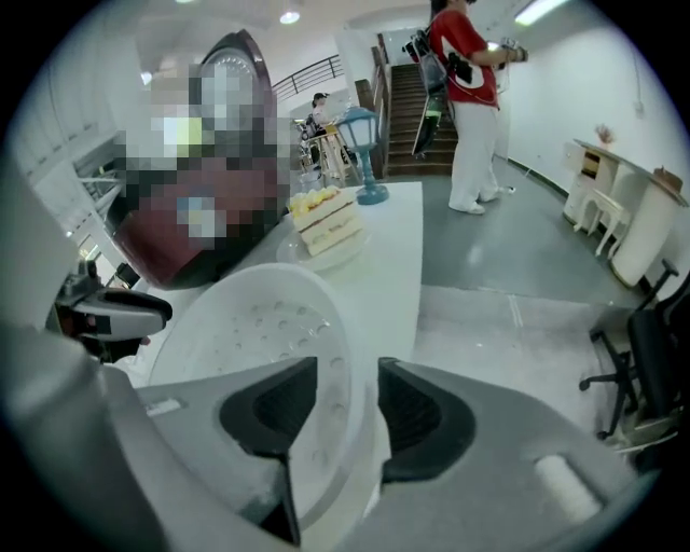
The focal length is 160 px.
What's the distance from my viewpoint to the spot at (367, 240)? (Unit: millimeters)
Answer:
Approx. 224 mm.
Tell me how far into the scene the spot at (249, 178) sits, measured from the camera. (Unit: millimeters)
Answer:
Approx. 222 mm.
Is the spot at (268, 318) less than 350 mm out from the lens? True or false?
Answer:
True.
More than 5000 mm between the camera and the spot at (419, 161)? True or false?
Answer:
False.
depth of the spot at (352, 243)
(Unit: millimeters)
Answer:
Approx. 225 mm.
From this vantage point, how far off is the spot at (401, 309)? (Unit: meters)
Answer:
Approx. 0.15 m.
